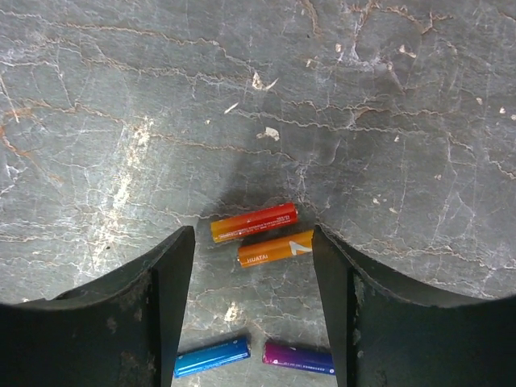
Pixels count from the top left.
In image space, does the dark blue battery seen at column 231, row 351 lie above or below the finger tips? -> below
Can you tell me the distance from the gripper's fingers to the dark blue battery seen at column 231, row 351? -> 0.067 m
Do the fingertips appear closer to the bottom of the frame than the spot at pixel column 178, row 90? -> yes
